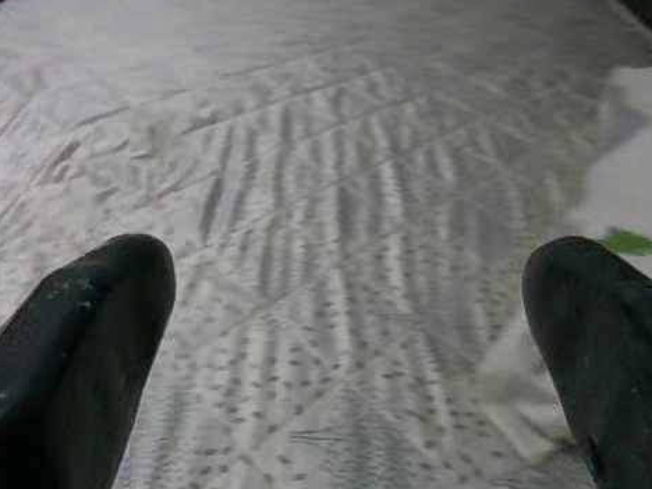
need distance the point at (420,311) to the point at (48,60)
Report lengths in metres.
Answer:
Roughly 0.653 metres
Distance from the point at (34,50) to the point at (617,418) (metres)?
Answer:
Roughly 0.937 metres
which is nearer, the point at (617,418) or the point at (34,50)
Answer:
The point at (617,418)
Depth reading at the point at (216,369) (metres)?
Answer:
Roughly 0.449 metres
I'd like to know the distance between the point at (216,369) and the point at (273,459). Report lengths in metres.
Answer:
Roughly 0.086 metres
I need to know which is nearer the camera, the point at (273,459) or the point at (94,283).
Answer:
The point at (94,283)
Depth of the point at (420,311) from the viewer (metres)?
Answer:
Roughly 0.516 metres
